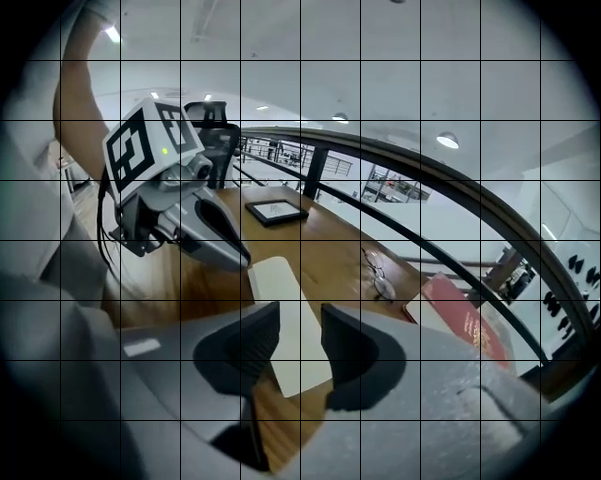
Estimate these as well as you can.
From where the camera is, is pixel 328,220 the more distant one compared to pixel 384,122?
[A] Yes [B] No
[B]
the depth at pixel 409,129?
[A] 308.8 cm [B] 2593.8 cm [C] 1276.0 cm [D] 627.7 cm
[A]
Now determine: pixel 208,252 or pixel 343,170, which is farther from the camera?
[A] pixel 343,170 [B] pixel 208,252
[A]
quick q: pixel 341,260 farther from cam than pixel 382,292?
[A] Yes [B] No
[A]
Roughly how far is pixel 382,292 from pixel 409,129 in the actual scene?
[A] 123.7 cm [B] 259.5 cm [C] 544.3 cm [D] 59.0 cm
[C]
